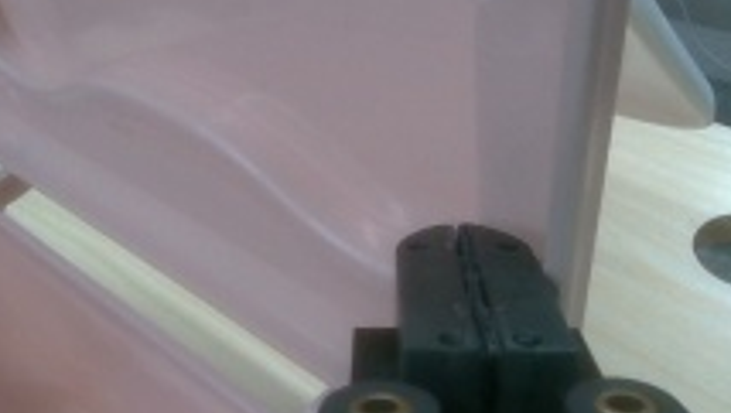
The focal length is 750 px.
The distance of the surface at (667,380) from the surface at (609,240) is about 8.1 centimeters.
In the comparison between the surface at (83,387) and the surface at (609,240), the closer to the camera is the surface at (83,387).
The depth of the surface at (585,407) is 6.8 centimeters.
